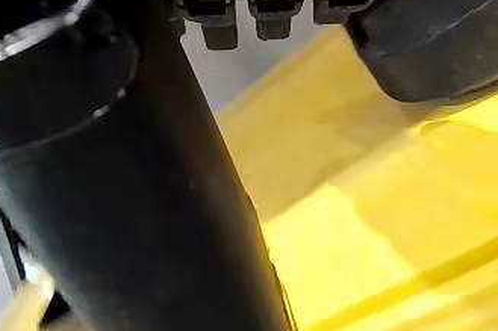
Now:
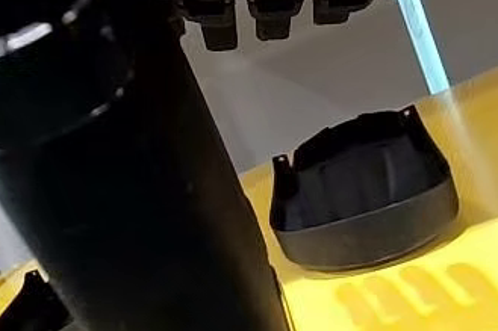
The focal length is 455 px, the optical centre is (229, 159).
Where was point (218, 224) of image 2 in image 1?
on the gripper
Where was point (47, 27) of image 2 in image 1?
on the gripper
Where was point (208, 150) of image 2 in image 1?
on the gripper
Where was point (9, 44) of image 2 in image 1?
on the gripper
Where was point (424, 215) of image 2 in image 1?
out of view
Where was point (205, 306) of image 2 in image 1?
on the gripper
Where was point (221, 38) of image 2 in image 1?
on the gripper
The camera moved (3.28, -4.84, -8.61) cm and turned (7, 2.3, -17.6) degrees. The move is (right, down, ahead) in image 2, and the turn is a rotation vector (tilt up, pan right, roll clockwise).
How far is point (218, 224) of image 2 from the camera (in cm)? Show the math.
Same point in image 1: it moves with the camera, so can't triangulate
Estimated depth ≈ 6.5 cm
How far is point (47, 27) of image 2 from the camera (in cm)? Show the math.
Same point in image 1: it moves with the camera, so can't triangulate
Estimated depth ≈ 4.8 cm
